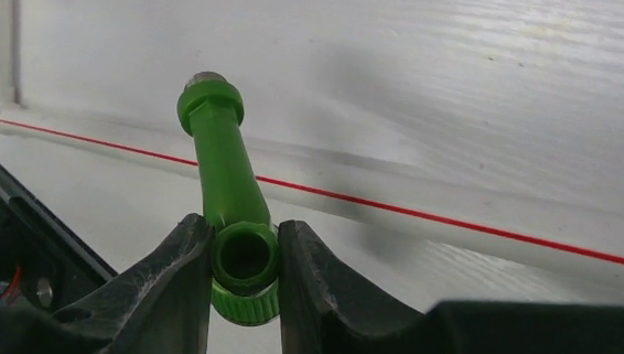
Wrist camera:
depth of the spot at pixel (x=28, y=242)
18.1 in.
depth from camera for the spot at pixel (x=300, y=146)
10.3 in.
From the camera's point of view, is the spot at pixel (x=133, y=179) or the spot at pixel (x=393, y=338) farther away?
The spot at pixel (x=133, y=179).
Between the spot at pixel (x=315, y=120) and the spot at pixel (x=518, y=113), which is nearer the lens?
The spot at pixel (x=518, y=113).
